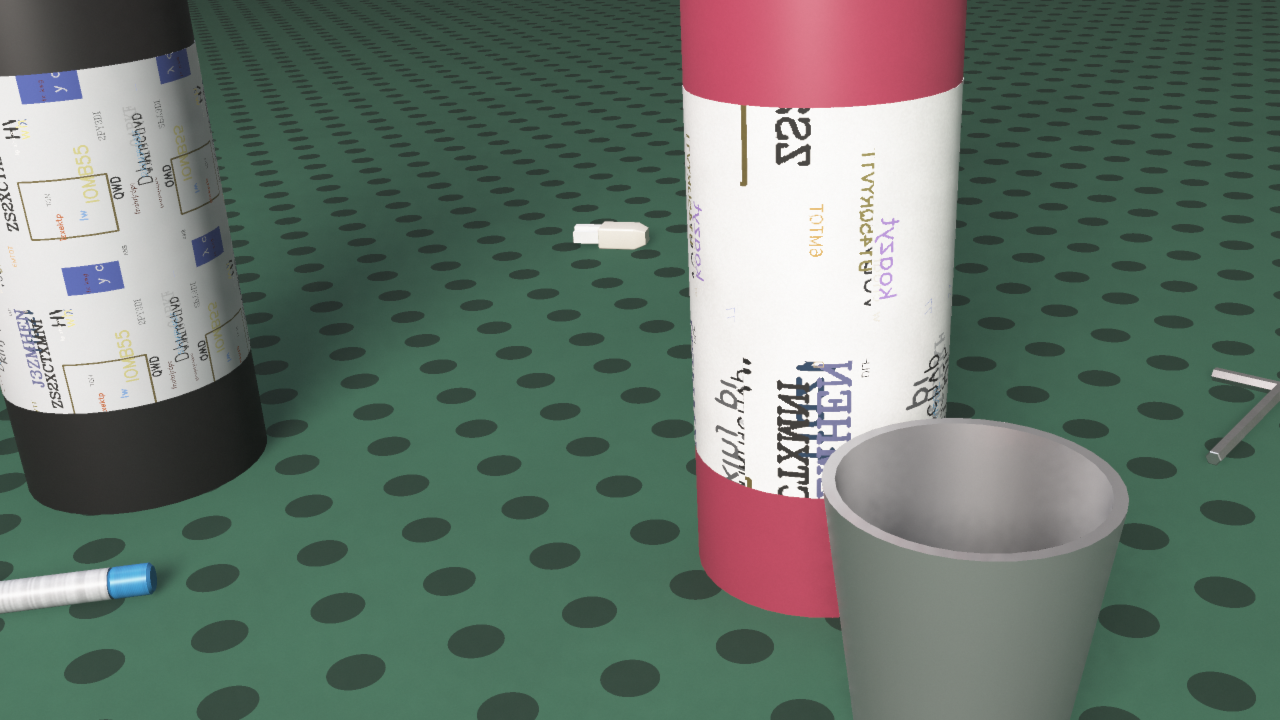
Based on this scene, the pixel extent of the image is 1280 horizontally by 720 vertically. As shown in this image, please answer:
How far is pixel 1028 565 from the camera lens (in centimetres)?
24.8

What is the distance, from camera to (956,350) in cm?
54.7

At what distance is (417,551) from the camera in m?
0.41

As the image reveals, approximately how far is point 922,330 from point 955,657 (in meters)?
0.11

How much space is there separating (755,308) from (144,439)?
9.17 inches

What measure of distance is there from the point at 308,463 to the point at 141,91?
149 millimetres

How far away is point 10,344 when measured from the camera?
0.43 meters

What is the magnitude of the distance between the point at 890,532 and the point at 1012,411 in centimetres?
19.9

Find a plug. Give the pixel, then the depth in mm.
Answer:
[613, 235], 699 mm

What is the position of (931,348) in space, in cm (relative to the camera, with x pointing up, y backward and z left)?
(0.3, -34.7, -8.1)

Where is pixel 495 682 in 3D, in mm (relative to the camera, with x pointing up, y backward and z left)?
(-89, -347, 40)

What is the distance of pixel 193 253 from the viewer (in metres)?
0.43

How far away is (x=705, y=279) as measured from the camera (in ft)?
1.14

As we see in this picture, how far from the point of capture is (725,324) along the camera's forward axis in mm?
346

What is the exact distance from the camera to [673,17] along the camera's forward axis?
156.7 cm

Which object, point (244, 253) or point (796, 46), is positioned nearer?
point (796, 46)

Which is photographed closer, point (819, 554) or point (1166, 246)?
point (819, 554)

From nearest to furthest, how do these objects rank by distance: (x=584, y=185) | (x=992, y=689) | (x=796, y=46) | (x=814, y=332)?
(x=992, y=689) → (x=796, y=46) → (x=814, y=332) → (x=584, y=185)
